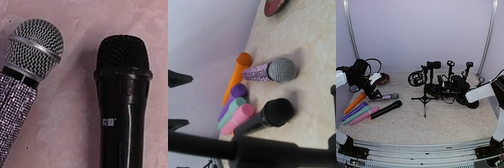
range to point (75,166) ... 259 mm
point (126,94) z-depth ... 225 mm
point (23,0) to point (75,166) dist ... 178 mm
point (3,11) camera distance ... 293 mm
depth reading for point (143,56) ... 234 mm
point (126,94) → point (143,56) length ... 36 mm
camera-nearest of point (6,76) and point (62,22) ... Point (6,76)
